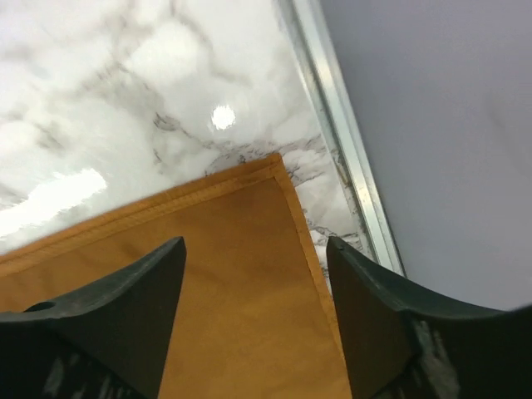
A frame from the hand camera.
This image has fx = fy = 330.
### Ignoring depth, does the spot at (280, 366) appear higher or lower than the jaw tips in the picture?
Lower.

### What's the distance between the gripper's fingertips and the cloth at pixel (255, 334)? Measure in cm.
11.2 centimeters.

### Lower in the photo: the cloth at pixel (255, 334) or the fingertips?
The cloth at pixel (255, 334).

